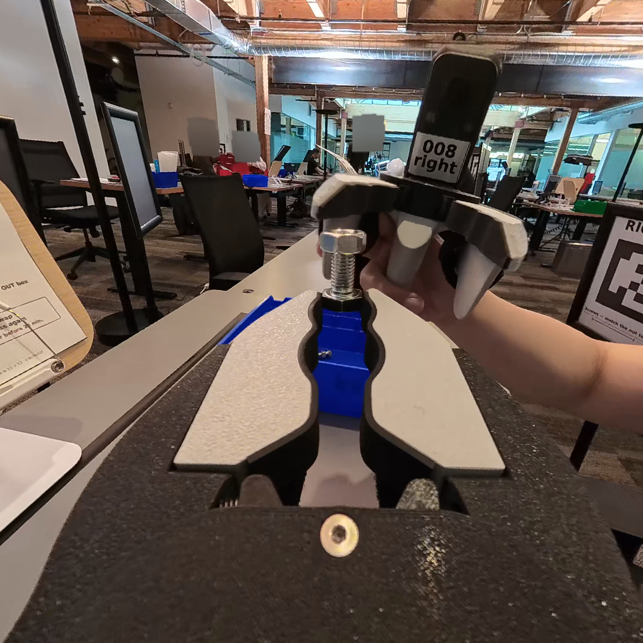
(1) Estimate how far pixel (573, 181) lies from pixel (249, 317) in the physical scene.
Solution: about 480.0 centimetres
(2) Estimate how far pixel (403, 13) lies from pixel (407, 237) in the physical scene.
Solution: about 600.9 centimetres
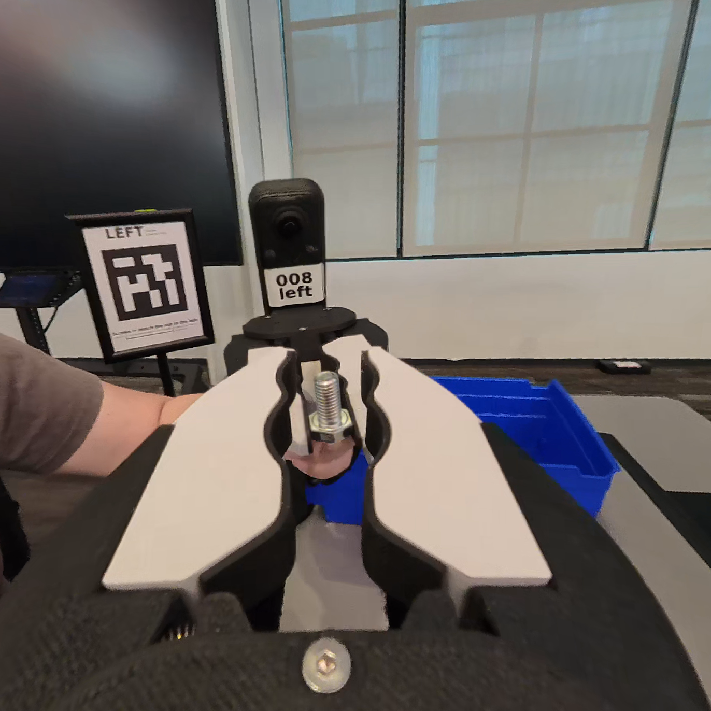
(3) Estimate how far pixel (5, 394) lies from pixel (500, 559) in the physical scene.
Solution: about 43.7 centimetres
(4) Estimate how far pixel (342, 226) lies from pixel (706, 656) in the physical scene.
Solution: about 281.1 centimetres
